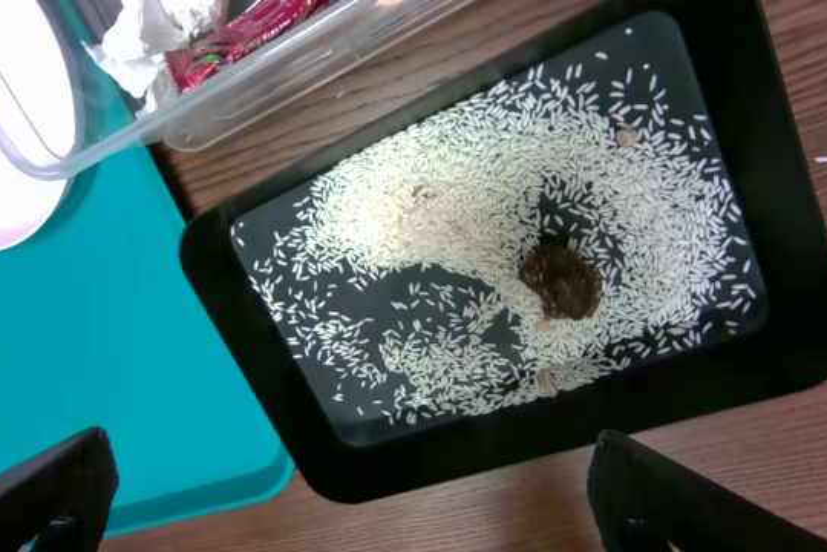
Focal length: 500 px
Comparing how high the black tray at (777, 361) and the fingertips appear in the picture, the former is higher.
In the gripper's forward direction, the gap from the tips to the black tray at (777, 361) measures 13.2 centimeters.
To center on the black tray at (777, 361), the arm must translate right.
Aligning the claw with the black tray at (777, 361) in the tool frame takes 21.0 centimeters right and 6.8 centimeters down.
